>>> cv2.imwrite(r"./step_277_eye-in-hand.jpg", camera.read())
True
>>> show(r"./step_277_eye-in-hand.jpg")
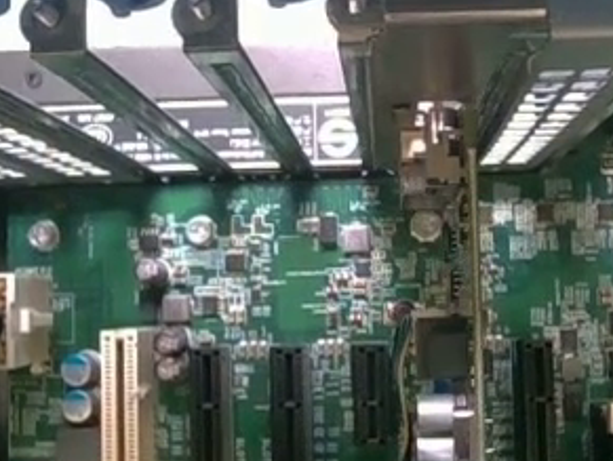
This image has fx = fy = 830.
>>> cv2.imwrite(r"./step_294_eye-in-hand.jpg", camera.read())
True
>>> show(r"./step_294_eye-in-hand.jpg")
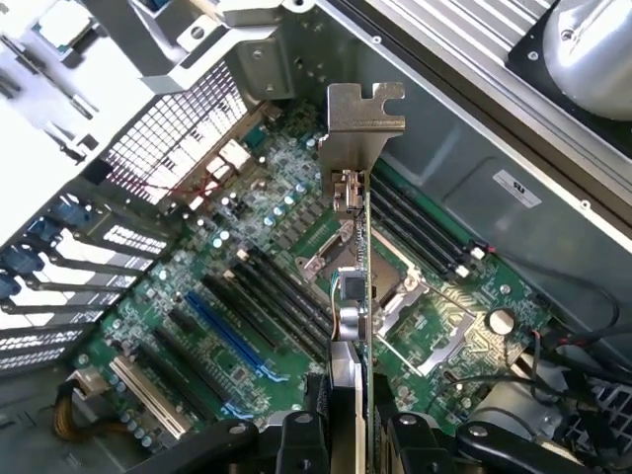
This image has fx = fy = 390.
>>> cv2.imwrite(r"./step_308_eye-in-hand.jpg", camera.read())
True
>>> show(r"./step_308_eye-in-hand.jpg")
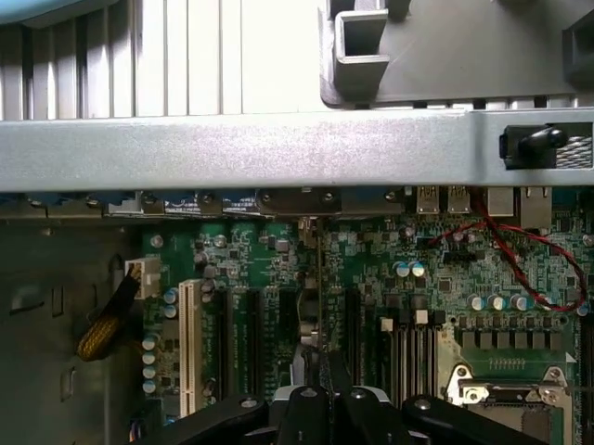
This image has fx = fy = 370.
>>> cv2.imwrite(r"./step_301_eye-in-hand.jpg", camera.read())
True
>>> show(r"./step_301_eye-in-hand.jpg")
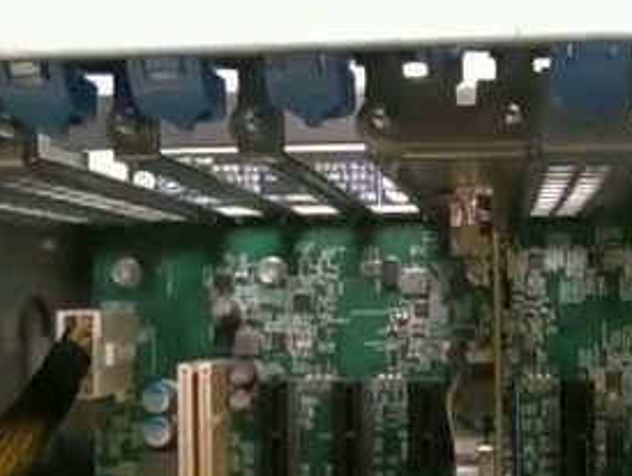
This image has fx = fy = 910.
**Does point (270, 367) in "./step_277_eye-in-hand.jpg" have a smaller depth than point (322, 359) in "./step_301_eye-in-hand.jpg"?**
Yes

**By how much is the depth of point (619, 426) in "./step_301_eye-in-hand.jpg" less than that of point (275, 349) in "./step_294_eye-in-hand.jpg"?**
3.7 inches

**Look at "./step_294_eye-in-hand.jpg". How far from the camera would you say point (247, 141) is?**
14.0 inches

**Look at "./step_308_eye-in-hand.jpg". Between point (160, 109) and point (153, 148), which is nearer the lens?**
Point (153, 148)

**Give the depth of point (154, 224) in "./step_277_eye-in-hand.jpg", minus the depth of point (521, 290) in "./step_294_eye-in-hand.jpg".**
-4.4 inches

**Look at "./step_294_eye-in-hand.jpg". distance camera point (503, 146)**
7.8 inches

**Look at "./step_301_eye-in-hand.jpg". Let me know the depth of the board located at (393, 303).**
9.9 inches

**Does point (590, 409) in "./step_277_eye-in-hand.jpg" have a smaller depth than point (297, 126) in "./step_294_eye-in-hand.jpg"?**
Yes

